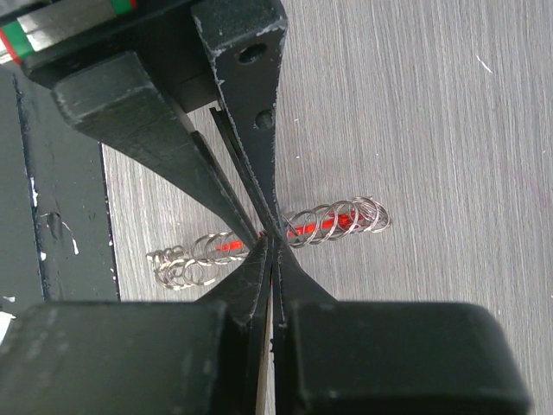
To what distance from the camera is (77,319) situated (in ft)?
0.109

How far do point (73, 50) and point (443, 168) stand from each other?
337mm

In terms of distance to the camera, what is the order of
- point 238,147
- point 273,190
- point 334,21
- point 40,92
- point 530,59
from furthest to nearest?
point 530,59 > point 334,21 > point 40,92 > point 273,190 > point 238,147

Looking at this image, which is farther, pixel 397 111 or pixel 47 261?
pixel 397 111

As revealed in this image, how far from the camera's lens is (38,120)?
11.16 inches

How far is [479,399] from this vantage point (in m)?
0.029

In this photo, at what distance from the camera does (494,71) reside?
1.114ft

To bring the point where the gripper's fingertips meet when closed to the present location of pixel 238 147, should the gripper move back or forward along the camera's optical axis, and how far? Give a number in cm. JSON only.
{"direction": "back", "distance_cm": 2.7}

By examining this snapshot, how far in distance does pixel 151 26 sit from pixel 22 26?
2.6 centimetres

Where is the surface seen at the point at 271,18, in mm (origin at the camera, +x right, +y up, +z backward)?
(-1, 44, -78)

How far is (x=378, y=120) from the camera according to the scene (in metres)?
0.325

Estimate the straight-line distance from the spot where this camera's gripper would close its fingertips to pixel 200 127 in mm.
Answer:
189

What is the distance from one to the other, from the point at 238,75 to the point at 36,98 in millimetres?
278

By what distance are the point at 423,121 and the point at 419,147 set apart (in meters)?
0.026

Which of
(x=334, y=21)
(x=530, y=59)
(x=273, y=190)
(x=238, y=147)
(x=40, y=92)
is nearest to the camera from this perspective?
(x=238, y=147)

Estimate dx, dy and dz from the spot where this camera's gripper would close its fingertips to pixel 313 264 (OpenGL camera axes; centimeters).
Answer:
(3.6, -3.7, -17.1)

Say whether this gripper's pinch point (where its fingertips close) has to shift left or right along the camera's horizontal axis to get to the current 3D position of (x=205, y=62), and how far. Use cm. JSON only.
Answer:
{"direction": "left", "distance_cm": 2.1}

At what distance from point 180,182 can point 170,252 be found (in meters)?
0.195

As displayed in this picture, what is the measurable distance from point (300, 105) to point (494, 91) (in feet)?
0.665

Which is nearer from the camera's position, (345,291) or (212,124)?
(212,124)

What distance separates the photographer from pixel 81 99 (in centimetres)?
7.5

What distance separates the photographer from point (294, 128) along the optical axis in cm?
31.4

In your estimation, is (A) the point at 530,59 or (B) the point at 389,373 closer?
(B) the point at 389,373

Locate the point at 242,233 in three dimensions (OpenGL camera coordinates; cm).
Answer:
(-1.6, -1.2, -15.6)

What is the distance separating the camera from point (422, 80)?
32.9 centimetres

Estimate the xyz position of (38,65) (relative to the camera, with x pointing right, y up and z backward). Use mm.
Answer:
(-51, 30, -71)

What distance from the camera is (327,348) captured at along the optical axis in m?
0.032
